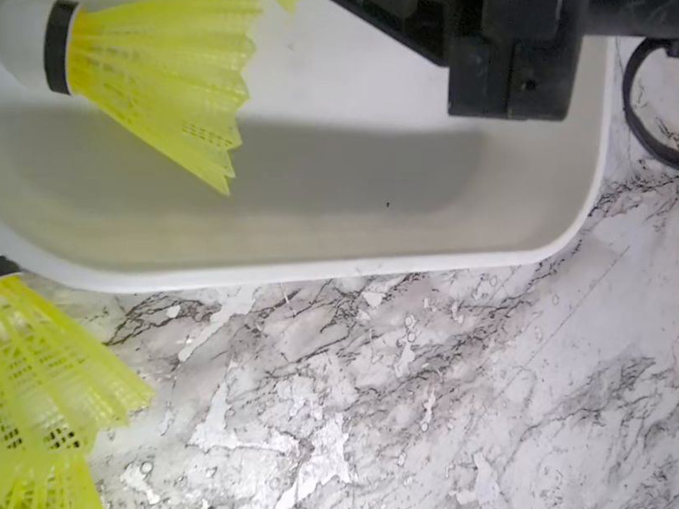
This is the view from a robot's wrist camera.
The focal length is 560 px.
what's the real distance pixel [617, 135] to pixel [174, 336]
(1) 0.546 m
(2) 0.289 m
(2)
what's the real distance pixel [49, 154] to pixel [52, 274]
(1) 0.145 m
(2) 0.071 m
(2)
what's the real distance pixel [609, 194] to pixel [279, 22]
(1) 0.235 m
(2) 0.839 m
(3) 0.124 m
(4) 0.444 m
(1)
